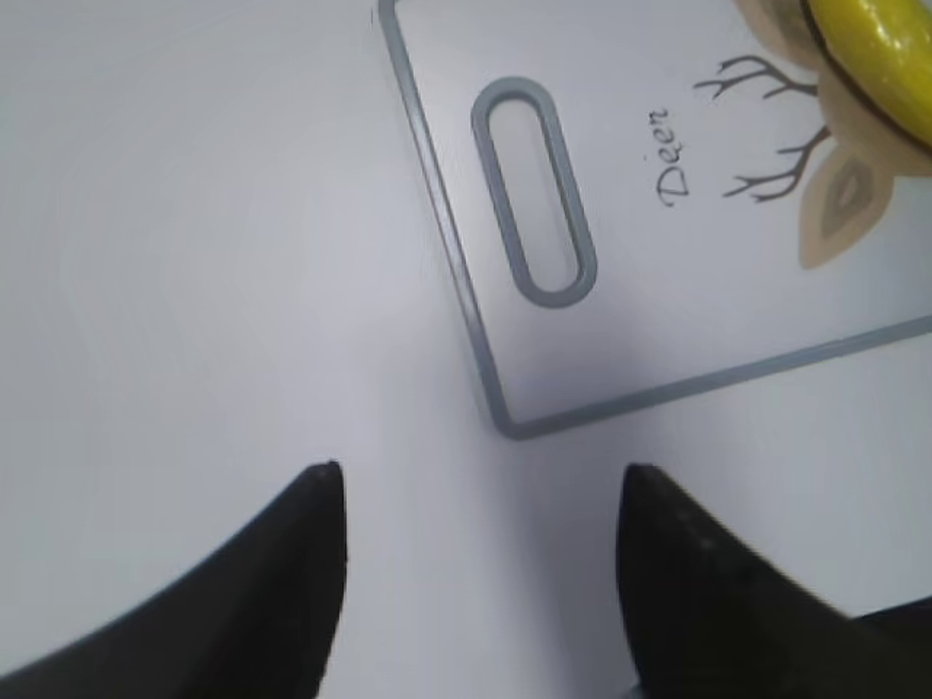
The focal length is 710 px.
| the grey-rimmed board at <900, 331> fingertip range | 29.8 centimeters |
